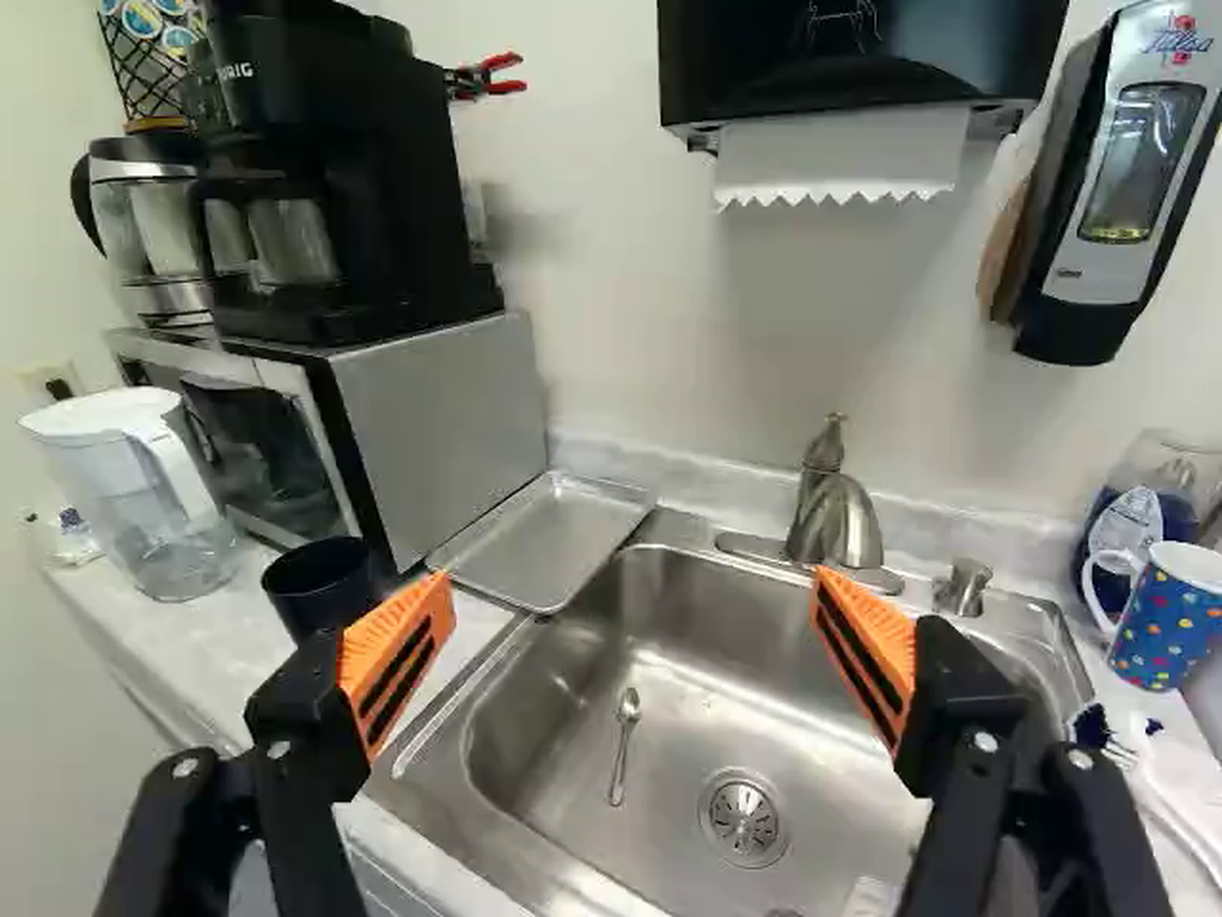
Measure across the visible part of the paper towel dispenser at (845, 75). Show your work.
Physical size ≈ 27.8 cm
Edges: (661, 75), (1047, 75)
Apparent size = 1047 - 661 = 386 px
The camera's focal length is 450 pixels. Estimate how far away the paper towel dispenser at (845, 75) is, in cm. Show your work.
Depth = focal length * physical size / apparent size = 450 * 27.8 / 386 = 32.4 cm
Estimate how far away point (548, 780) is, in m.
0.574
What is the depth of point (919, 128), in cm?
34.1
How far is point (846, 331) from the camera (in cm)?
59.5
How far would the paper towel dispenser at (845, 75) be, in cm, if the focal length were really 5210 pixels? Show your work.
Depth = focal length * physical size / apparent size = 5210 * 27.8 / 386 = 375.2 cm
